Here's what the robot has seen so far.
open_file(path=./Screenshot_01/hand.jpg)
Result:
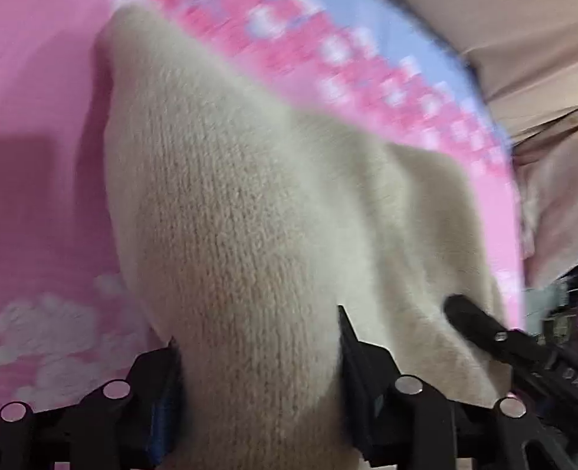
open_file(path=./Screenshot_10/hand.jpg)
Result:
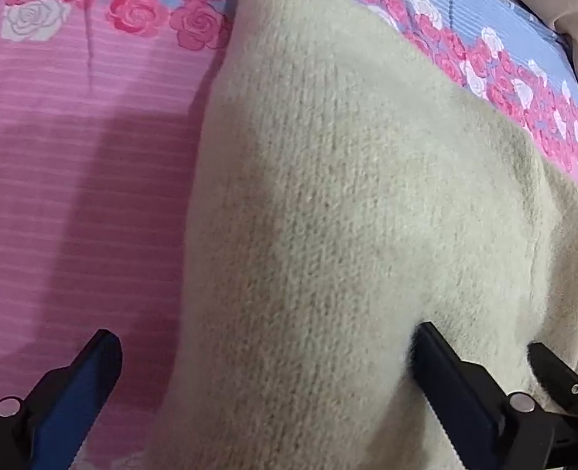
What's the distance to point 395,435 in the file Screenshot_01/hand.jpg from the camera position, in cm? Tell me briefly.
The depth is 6.8 centimeters.
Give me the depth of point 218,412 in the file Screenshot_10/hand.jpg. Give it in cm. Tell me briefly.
8.3 centimeters from the camera.
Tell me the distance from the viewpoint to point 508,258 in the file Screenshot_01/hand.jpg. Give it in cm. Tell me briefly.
I'd say 62.9 centimeters.
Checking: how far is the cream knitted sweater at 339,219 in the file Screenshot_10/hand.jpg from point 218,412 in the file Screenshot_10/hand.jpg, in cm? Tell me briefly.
Roughly 6.0 centimeters in a straight line.
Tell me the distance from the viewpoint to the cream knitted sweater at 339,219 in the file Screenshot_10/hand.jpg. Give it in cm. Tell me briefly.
10.0 centimeters or so.
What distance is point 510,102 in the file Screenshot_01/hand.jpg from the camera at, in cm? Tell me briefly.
Somewhere near 64.2 centimeters.
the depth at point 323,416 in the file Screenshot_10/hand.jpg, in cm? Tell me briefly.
Estimated at 8.6 centimeters.
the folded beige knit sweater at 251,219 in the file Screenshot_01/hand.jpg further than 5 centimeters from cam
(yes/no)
yes
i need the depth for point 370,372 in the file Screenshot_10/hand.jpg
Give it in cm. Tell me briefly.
I'd estimate 9.4 centimeters.
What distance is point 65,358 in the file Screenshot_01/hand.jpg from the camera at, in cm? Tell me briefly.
Close to 14.1 centimeters.
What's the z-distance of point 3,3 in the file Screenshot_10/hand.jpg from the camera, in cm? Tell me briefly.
It's about 10.7 centimeters away.
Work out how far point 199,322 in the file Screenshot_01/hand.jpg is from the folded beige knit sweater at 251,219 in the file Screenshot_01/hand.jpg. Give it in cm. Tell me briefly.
They're about 3.1 centimeters apart.
